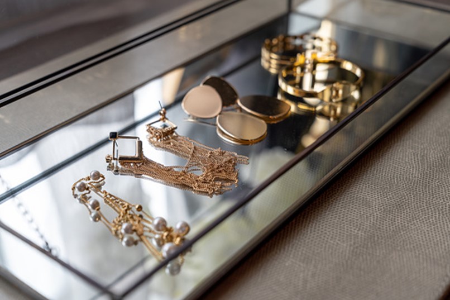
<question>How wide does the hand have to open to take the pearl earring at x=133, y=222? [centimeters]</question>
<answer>I'd estimate 2.2 cm.</answer>
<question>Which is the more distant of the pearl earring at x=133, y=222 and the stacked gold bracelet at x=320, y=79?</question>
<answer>The stacked gold bracelet, by depth.</answer>
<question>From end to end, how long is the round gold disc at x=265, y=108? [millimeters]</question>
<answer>Somewhere around 35 mm.</answer>
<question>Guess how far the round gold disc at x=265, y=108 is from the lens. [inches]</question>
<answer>Its depth is about 25.4 in.</answer>
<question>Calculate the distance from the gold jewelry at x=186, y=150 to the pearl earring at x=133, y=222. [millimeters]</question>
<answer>Around 73 mm.</answer>
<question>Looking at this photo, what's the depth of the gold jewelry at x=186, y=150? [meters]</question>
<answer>About 0.602 m from the camera.</answer>
